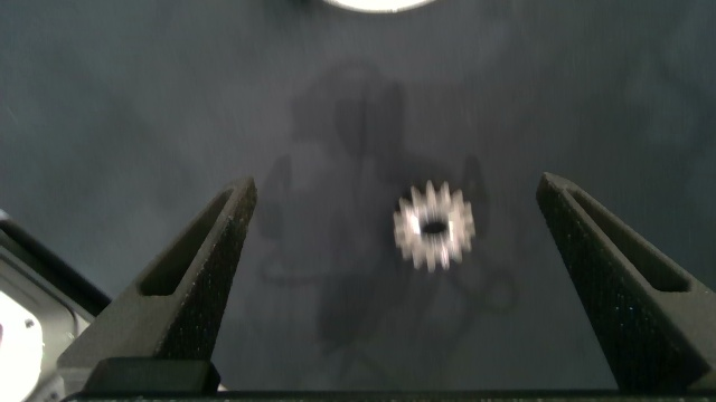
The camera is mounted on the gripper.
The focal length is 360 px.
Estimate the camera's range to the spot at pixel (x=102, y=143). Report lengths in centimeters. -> The spot at pixel (x=102, y=143) sits about 20.2 cm away.
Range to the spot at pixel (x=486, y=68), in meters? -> About 0.189 m from the camera.
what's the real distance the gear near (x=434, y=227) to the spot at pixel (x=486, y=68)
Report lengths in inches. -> Approximately 3.4 in.
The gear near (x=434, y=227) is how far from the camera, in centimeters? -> 19.5 cm.
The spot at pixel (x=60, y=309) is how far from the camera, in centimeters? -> The depth is 22.3 cm.
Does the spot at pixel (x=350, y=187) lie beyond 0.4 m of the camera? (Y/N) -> N
